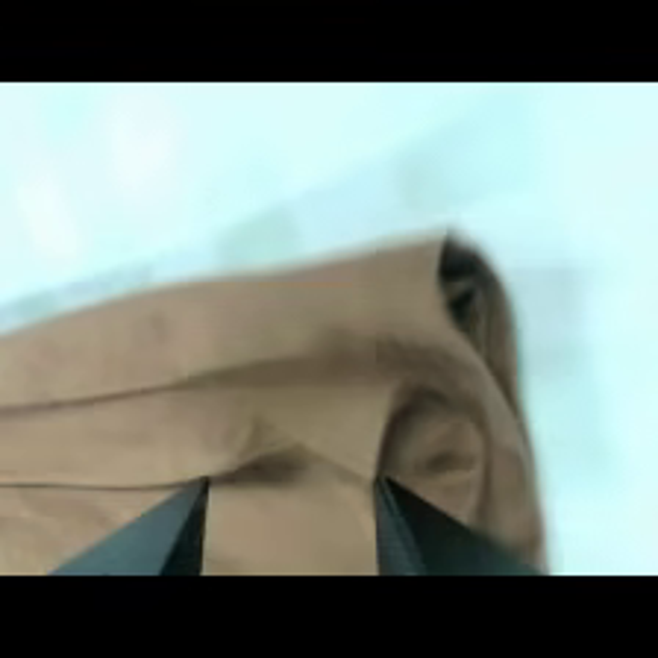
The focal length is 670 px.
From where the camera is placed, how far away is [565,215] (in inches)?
6.23

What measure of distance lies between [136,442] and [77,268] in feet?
0.272

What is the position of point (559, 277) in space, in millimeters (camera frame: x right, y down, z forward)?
(67, -21, 164)

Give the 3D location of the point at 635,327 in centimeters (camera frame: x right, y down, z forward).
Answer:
(8.2, -0.9, 15.7)

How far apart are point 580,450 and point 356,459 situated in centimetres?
6.8

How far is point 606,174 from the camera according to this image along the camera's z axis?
15.0 cm

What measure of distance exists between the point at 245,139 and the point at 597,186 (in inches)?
4.20

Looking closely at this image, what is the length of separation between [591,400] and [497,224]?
50mm

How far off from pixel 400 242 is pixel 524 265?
3.5 cm

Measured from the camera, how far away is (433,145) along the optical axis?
17.3cm

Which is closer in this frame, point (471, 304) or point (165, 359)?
point (471, 304)

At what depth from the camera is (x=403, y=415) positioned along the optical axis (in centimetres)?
20.4

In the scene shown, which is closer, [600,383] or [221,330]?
[600,383]

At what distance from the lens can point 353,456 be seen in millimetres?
218

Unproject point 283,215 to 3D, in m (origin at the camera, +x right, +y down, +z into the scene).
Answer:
(-0.001, -0.047, 0.212)

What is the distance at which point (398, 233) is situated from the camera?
0.187 meters

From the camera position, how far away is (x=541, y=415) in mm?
179

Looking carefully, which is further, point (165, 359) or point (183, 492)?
point (165, 359)

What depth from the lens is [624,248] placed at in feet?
0.500

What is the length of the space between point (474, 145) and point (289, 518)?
0.473 ft

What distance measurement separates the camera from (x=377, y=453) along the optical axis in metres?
0.212
